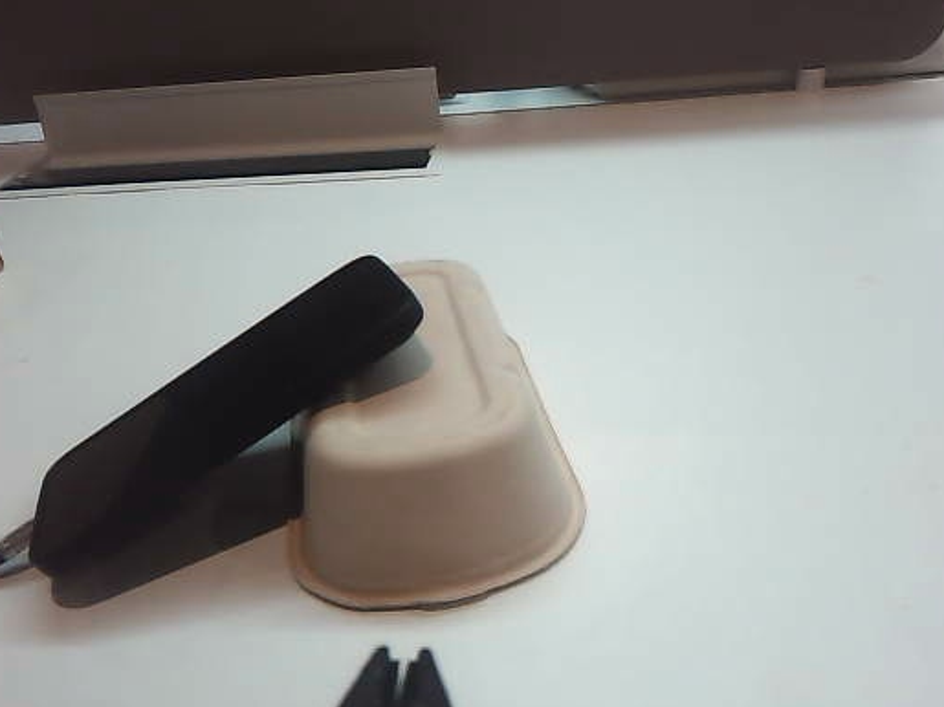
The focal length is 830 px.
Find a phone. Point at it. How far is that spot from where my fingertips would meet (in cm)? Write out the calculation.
Where the fingertips would meet: at (405, 684), depth: about 9.6 cm
Phone: at (116, 489), depth: about 30.6 cm
Forward = object depth - fingertip depth = 30.6 - 9.6 = 21.0 cm
Right of the fingertips: about -12.5 cm
Down from the fingertips: about 1.0 cm
Total distance = sqrt(forward^2 + right^2 + down^2) = sqrt(21.0^2 + (-12.5)^2 + 1.0^2) = 24.5 cm
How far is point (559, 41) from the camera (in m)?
0.723
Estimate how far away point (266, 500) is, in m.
0.344
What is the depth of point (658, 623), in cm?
27.3
